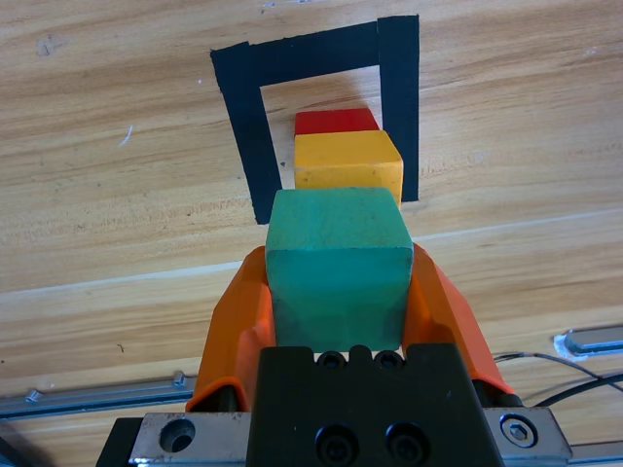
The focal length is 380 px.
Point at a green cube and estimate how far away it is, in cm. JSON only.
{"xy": [338, 242], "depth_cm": 11.0}
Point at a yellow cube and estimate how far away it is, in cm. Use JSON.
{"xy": [348, 158], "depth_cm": 14.5}
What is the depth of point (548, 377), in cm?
34.4
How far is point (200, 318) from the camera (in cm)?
29.3
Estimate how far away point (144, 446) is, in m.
0.07
